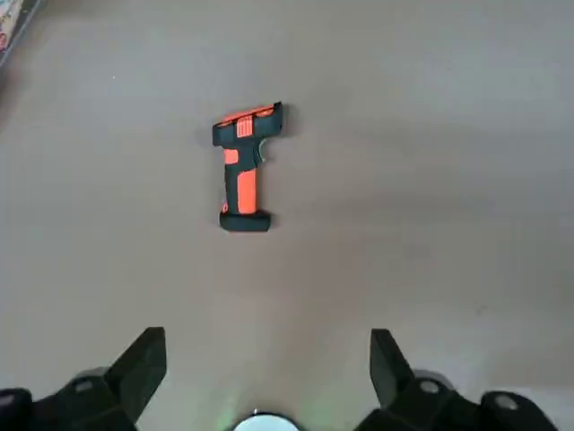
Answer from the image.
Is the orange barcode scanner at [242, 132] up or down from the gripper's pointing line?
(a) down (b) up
(b)
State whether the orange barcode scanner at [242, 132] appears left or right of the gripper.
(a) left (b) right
(a)
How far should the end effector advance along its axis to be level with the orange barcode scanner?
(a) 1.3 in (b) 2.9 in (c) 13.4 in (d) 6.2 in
(c)
